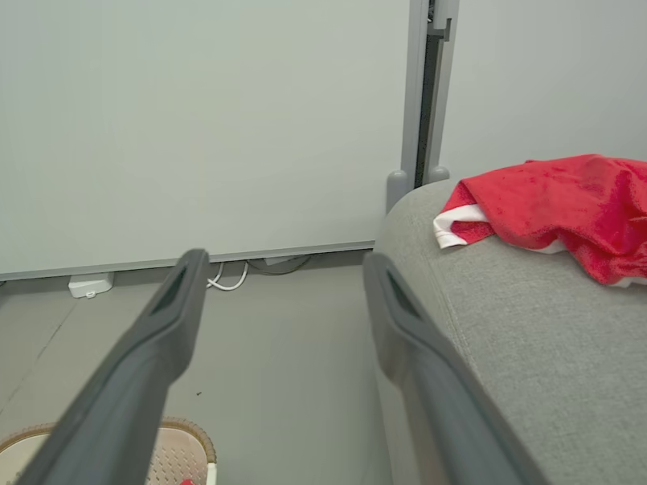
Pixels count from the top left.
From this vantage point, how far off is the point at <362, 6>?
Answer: 23.9 inches
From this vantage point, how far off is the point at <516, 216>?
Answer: 13.8 inches
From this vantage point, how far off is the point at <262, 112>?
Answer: 26.8 inches
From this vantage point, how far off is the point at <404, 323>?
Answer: 3.1 inches
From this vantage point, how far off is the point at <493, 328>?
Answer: 11.6 inches
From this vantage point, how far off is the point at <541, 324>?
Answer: 11.1 inches
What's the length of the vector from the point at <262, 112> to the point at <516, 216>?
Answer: 18.8 inches
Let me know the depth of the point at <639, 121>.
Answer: 29.3 inches
